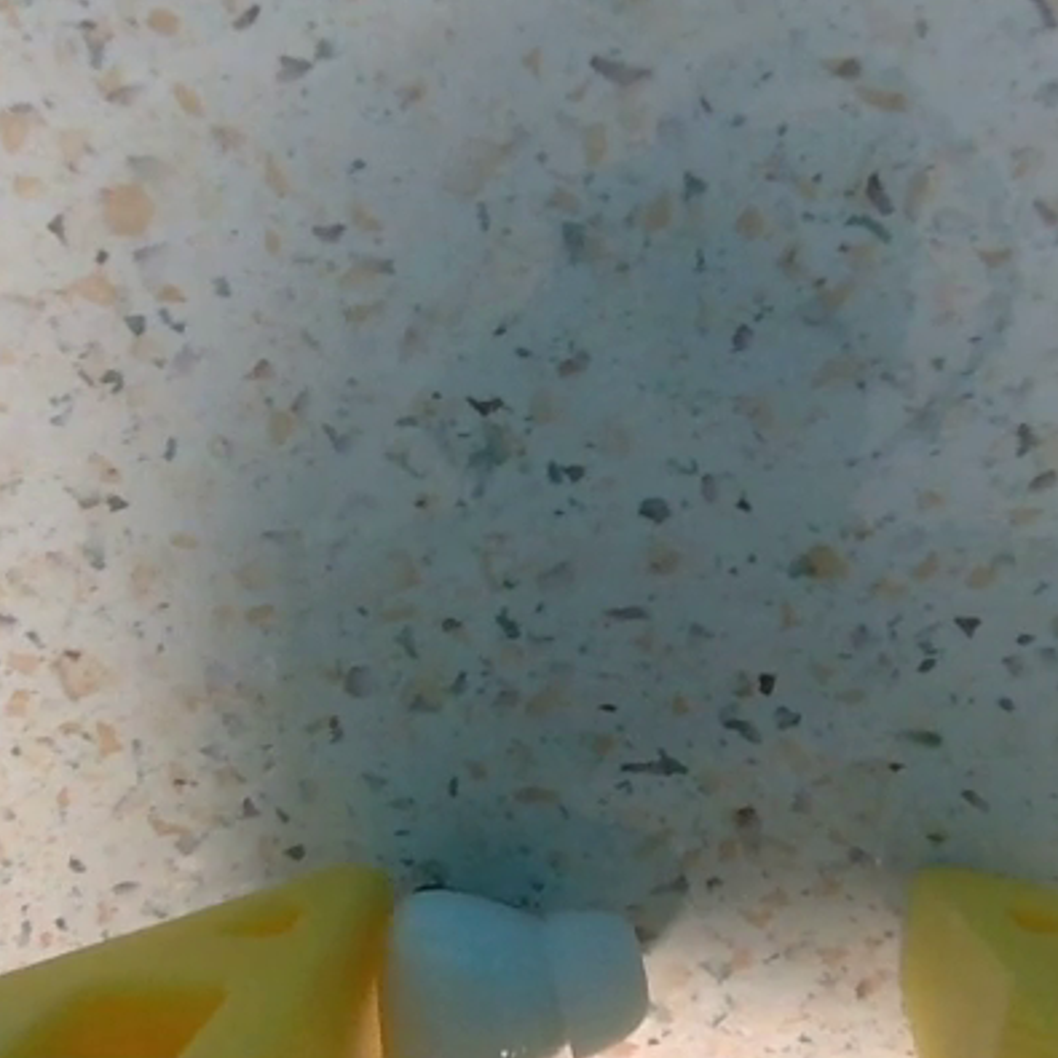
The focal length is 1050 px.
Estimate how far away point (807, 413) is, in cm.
8.2
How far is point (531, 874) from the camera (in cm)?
9.4
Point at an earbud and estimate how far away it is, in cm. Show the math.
Location: (488, 987)
Edge pixels: (382, 1014), (604, 1046)
Size in pixels = √((604 − 382)² + (1046 − 1014)²) = 224 px
Physical size ≈ 1.9 cm
Distance from the camera = focal length × physical size / size in pixels = 1050 × 1.9 / 224 = 8.9 cm
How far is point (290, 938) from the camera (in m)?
0.077
